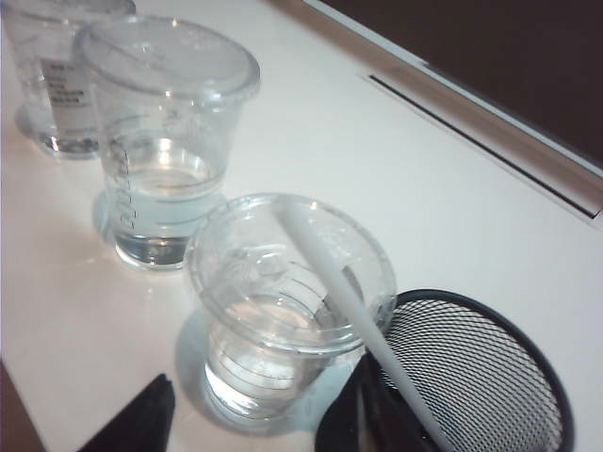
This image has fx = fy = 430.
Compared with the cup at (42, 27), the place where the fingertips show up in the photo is lower.
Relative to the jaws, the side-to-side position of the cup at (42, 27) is 168 millimeters left.
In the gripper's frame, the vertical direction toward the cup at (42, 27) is up.
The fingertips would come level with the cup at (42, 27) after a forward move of 239 millimeters.
